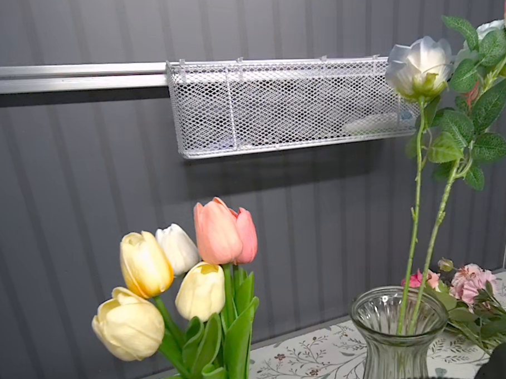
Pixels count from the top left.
Input: So how long's the hot-pink tulip at (219, 242)?
Output: 43 mm
Input: How wide does the hand have to open to take the hot-pink tulip at (219, 242)?
Output: 29 mm
Input: depth of the stem at (401, 323)
Output: 406 mm
Input: Depth to the hot-pink tulip at (219, 242), please.
Output: 268 mm
